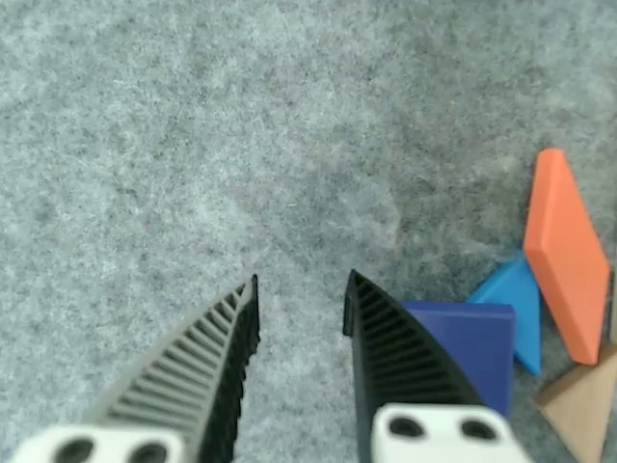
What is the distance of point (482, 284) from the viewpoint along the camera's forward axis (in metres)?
0.154

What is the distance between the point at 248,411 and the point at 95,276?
0.071m

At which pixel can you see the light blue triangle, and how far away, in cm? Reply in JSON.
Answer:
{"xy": [516, 300], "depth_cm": 14.2}

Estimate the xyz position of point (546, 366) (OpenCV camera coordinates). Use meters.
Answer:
(0.087, 0.049, 0.155)

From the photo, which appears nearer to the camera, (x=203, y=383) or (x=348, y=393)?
(x=203, y=383)

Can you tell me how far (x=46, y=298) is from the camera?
0.151 m

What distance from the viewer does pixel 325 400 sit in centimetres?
15.6

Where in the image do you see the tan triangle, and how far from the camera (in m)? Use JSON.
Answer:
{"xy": [583, 406], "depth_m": 0.149}

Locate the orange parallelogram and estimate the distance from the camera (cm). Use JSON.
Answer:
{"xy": [564, 251], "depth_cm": 13.1}

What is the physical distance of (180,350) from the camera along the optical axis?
9.3 cm

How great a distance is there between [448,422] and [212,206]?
0.101m

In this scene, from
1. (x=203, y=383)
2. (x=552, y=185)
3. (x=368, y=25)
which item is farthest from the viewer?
(x=368, y=25)

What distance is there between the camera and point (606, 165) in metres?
0.157

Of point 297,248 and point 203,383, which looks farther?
point 297,248

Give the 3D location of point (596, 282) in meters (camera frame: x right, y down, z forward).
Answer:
(0.095, 0.017, 0.140)

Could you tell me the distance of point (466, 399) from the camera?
0.285 feet

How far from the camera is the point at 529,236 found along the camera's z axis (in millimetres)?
130

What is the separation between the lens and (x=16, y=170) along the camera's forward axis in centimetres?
14.8

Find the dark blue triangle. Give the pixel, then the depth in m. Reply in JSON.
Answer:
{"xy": [472, 338], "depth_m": 0.128}

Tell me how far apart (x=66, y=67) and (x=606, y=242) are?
19.8 centimetres

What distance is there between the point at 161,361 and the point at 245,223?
68 millimetres
